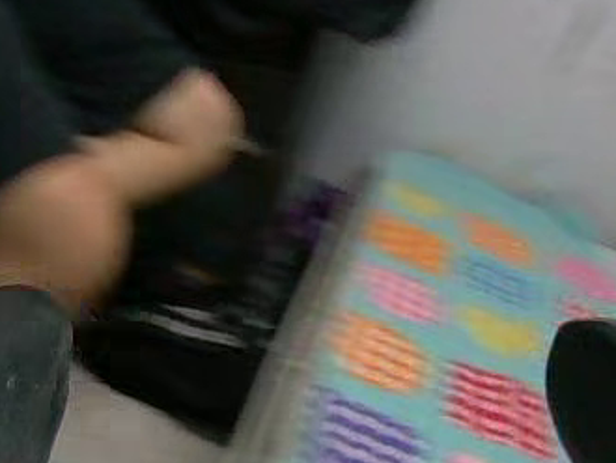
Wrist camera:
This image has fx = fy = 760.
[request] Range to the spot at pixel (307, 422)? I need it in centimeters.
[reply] About 65.8 cm
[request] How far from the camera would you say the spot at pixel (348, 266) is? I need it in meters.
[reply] About 0.967 m
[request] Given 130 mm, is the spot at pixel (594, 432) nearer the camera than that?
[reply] Yep
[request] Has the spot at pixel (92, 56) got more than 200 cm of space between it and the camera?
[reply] Nope
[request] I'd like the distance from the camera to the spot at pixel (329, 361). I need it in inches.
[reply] About 29.9 in
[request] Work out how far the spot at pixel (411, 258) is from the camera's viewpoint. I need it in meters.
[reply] About 1.067 m
